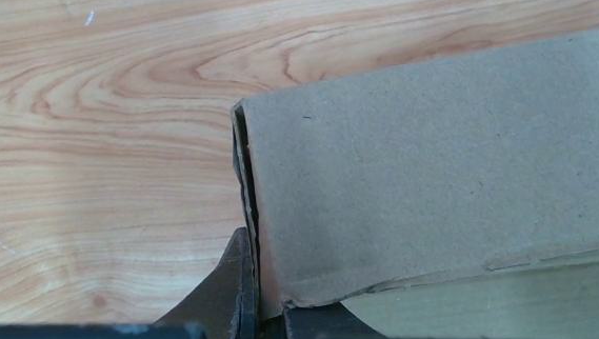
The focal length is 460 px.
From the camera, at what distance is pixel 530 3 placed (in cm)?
20.4

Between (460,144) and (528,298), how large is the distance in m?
0.10

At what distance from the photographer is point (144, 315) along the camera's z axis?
0.19 m

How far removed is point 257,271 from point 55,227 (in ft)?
0.43

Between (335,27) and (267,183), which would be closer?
(267,183)

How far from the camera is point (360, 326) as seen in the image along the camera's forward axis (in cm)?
7.5

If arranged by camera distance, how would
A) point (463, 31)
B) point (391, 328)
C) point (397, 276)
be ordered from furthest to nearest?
point (463, 31) > point (391, 328) > point (397, 276)

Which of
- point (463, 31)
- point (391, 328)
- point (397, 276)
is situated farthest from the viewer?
point (463, 31)

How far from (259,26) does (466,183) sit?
128 millimetres

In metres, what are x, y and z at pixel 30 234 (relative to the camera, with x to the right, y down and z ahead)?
(-0.120, 0.029, 0.192)

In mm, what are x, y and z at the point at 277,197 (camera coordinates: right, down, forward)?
(-6, 7, 109)

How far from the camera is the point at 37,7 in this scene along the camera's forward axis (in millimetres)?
207

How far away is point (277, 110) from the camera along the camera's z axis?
0.12 metres

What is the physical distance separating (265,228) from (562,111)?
8.1 cm

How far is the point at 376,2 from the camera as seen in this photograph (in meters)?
0.20

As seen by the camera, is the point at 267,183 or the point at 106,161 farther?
the point at 106,161

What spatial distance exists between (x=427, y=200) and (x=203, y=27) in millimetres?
139

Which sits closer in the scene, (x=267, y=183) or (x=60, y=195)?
(x=267, y=183)

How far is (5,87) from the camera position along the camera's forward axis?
202 mm

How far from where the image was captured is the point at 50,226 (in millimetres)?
193

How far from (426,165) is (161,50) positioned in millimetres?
140

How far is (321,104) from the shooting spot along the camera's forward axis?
117mm

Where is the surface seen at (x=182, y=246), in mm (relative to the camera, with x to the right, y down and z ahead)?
(-50, 33, 191)
